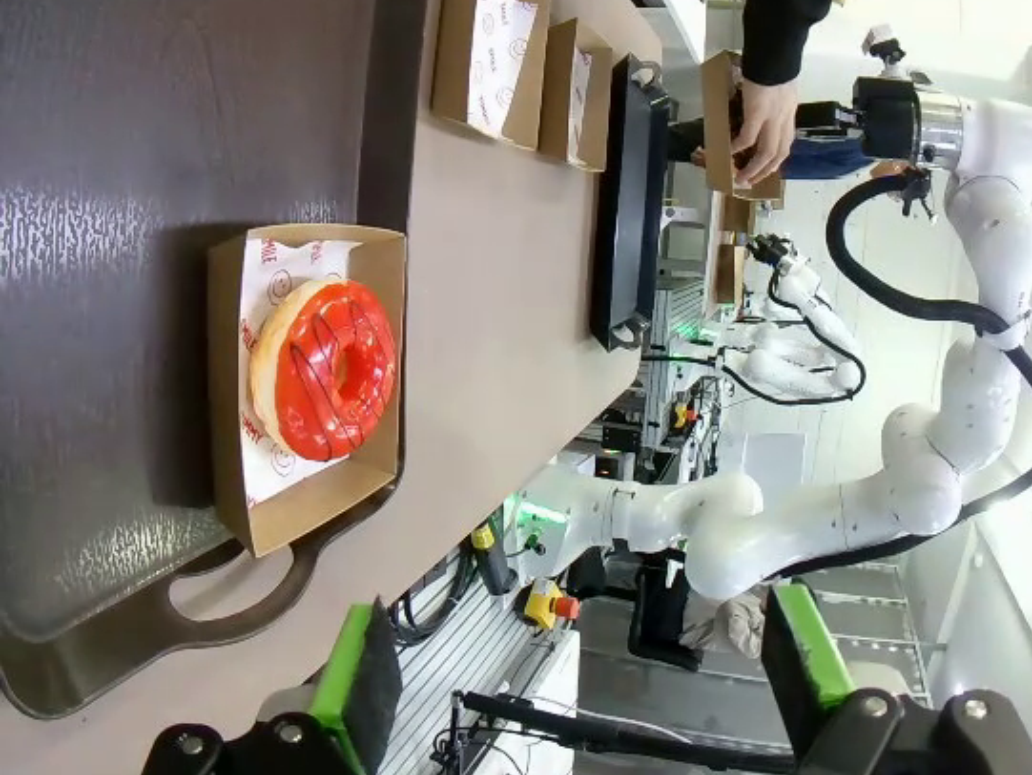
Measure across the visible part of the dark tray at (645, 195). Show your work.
Real size ≈ 40.5 cm
Opposite edges: (616, 349), (643, 64)
Size in pixels = √((643 − 616)² + (349 − 64)²) = 286 px
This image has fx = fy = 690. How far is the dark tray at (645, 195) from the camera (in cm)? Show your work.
Depth = focal length × real size / size in pixels = 690 × 40.5 / 286 = 97.7 cm
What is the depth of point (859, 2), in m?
3.774
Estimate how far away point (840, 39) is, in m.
3.828
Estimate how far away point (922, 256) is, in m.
4.145
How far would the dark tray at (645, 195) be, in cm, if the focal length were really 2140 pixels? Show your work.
Depth = focal length × real size / size in pixels = 2140 × 40.5 / 286 = 303.0 cm
